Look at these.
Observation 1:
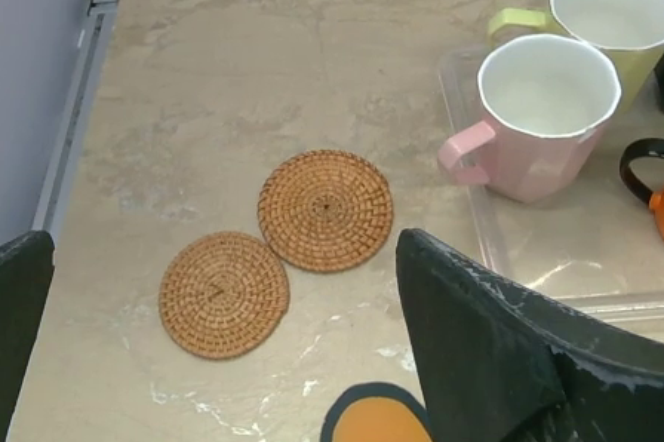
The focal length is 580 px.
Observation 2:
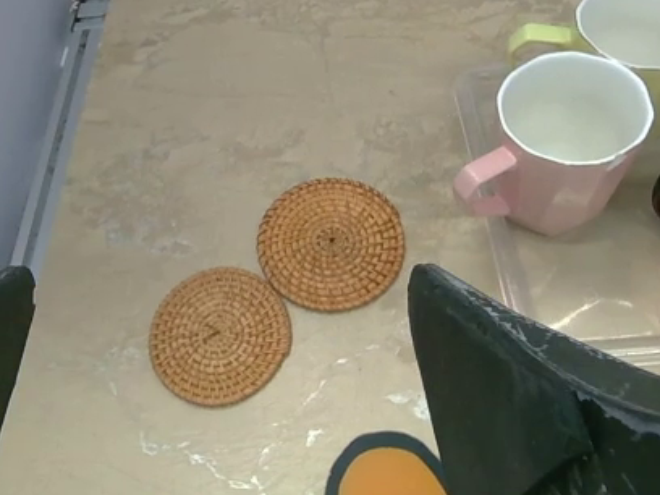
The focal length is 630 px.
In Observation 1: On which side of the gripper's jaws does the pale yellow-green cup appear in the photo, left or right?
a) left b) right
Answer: b
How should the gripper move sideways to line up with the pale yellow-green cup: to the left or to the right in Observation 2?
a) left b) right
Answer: b
